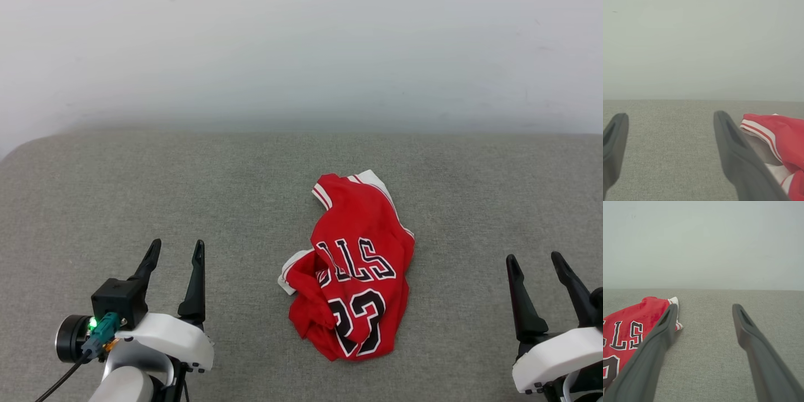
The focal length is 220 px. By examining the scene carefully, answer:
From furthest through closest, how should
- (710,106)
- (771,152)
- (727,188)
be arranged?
(710,106) > (771,152) > (727,188)

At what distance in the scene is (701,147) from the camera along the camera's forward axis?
1.071 ft

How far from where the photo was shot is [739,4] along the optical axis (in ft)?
1.871

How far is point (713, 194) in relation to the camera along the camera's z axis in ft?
0.838

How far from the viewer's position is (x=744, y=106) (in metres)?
0.479

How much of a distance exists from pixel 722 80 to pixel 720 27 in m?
0.157

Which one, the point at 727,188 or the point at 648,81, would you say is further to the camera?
the point at 648,81

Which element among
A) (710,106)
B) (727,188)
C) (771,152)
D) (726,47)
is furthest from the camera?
(726,47)

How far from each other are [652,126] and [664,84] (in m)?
0.288

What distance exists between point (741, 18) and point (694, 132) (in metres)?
0.375

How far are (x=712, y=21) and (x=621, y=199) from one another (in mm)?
486

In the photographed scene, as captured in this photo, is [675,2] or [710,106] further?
[675,2]

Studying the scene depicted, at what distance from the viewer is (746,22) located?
1.955 ft

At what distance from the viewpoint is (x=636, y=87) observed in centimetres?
62.4

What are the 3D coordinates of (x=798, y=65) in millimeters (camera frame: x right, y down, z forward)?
(289, -106, 686)

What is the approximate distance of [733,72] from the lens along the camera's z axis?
655 millimetres

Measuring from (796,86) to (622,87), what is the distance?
0.547 meters

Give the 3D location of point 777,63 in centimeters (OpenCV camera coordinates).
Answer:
(22.0, -11.1, 67.0)

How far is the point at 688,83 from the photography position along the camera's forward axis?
64.6cm

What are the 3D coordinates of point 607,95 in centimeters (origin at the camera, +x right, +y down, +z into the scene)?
(-28.8, -1.7, 61.7)

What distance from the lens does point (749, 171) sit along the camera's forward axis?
0.238 ft

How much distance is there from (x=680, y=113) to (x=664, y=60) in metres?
0.238

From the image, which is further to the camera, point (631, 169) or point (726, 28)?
point (726, 28)
